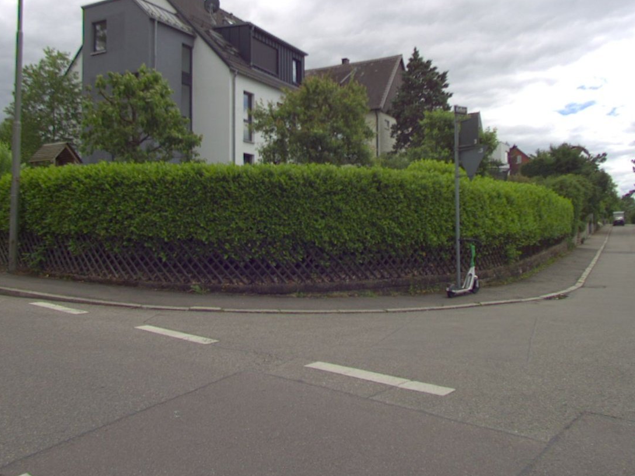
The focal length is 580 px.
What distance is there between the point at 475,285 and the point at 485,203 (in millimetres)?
2491

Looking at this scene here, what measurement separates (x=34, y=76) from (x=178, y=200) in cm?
1908

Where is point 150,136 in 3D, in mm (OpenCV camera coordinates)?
(-4481, -2647, 15282)

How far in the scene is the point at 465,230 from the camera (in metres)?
13.5

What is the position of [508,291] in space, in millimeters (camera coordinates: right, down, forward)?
(4428, 1186, 13892)

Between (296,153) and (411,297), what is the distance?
6.15 meters

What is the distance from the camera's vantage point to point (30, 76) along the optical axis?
25.9 m

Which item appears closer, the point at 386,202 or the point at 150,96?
the point at 386,202

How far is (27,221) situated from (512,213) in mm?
11906

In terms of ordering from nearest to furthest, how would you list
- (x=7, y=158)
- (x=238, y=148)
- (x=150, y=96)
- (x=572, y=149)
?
(x=150, y=96) → (x=7, y=158) → (x=238, y=148) → (x=572, y=149)

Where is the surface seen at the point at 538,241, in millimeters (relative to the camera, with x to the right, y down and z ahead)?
(7106, 96, 19257)

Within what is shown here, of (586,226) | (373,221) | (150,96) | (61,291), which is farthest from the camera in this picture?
(586,226)

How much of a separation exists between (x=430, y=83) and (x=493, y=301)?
92.3 feet

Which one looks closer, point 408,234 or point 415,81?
point 408,234

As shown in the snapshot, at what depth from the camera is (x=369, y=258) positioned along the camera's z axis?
11971 millimetres

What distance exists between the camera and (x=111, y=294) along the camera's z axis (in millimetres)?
10576

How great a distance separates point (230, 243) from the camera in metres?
11.0

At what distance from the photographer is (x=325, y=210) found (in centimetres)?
1147

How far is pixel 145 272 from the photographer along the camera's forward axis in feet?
36.5

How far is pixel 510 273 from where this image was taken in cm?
1525

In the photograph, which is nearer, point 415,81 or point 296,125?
point 296,125

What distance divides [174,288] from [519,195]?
33.1ft

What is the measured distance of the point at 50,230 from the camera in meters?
12.2
